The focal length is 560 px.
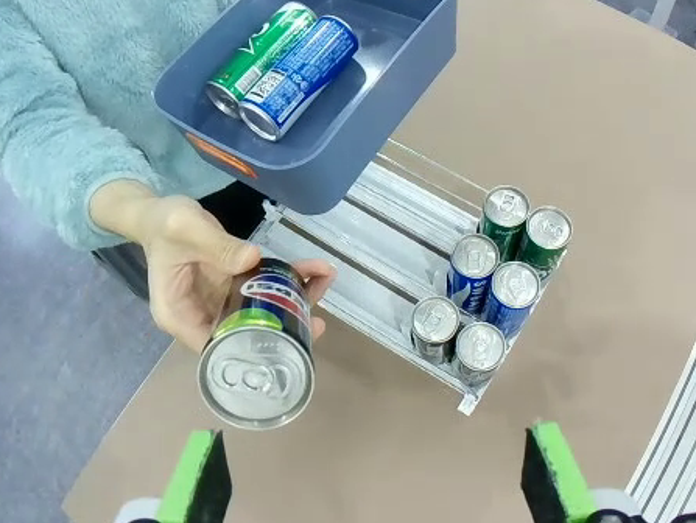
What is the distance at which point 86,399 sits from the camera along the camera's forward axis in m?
1.66

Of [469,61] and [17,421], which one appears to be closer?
[469,61]

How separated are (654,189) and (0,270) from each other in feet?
7.05

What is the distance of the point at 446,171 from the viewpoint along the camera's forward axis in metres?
0.78

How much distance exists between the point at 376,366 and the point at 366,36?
393 mm

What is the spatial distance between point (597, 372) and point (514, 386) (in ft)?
0.36

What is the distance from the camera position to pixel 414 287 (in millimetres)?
717

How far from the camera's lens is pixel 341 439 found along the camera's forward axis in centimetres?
66.2

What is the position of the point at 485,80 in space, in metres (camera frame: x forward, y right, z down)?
(0.837, 0.215, -0.288)

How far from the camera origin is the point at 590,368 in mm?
652

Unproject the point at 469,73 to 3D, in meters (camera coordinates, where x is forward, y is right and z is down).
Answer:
(0.846, 0.192, -0.300)

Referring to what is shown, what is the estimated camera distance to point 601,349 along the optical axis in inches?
25.93

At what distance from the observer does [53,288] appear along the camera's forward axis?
72.06 inches

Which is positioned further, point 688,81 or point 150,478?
point 688,81

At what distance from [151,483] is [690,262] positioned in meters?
0.79

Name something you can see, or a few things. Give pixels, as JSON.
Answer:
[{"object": "black can", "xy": [259, 360]}]

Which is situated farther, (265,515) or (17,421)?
(17,421)

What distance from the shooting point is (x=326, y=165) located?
44.2 cm
